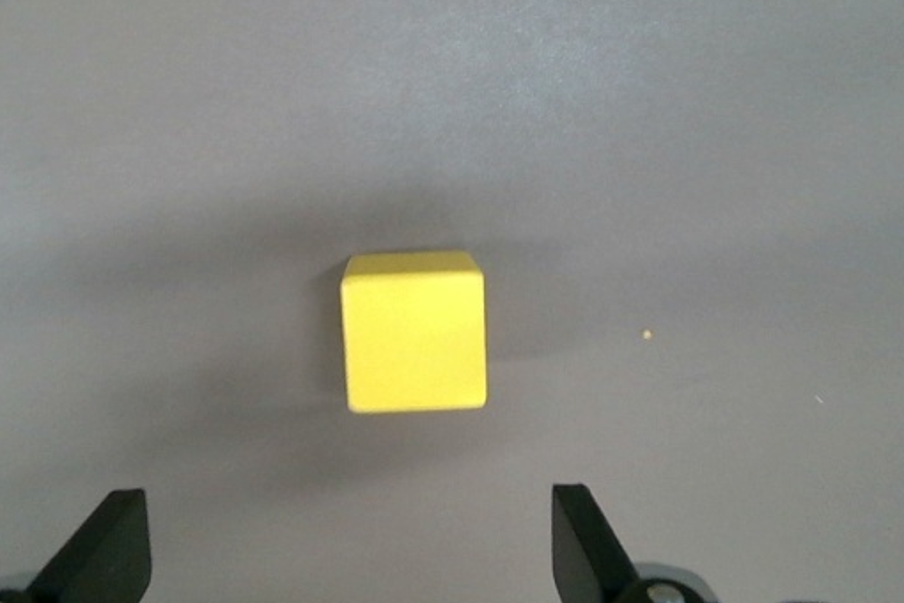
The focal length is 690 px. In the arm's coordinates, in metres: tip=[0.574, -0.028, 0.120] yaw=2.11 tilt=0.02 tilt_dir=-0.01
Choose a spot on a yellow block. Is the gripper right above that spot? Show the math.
Yellow block: pixel (412, 332)
Where the gripper would land: (366, 382)
Gap right in the image ≈ 0.016 m
Gap up in the image ≈ 0.019 m
Image right, in the arm's axes = (cos(yaw), sin(yaw)) = (cos(2.11), sin(2.11)) = (-0.513, 0.858)
Image up, in the arm's axes = (-sin(yaw), cos(yaw)) = (-0.858, -0.513)
Move = gap right × image right + gap up × image up = 0.016 × (-0.513, 0.858) + 0.019 × (-0.858, -0.513) = (-0.025, 0.004) m
Target = tip + move = (0.574, -0.028) + (-0.025, 0.004) = (0.549, -0.024) m
Distance to move = √((-0.025)² + 0.004²) = 0.025 m
Lined up (within 0.02 m)? 0.025 ≥ 0.02, so no
